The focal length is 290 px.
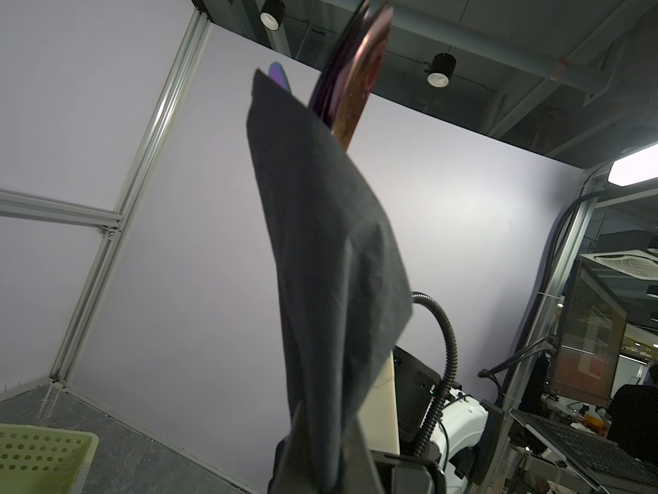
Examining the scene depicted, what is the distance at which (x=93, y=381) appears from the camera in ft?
2.43

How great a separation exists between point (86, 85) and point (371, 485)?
31.12 inches

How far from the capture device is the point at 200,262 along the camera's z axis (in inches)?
29.45

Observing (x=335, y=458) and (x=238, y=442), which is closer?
(x=335, y=458)

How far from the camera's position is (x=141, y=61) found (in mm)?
669

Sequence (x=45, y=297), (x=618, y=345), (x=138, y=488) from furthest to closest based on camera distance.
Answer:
1. (x=618, y=345)
2. (x=45, y=297)
3. (x=138, y=488)

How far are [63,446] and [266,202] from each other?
678mm

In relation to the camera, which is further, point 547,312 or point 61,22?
point 547,312

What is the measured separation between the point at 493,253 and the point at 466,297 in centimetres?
11.7

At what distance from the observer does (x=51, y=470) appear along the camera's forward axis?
0.48 meters

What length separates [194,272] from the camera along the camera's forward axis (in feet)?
2.45

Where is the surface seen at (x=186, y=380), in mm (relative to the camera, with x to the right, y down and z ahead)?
(-357, 313, 726)

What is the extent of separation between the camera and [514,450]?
0.68m

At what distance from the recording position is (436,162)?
2.407 feet

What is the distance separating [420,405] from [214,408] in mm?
644

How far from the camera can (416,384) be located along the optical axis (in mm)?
246

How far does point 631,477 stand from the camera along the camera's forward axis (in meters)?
0.60

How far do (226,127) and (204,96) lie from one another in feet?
0.33

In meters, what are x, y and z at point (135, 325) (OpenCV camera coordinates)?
(-0.501, 0.190, 0.746)

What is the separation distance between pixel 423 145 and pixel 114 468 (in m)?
0.93

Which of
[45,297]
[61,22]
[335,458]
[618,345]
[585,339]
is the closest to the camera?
[335,458]

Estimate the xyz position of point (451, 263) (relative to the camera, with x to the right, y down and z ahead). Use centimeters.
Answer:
(29.4, 3.7, 72.0)
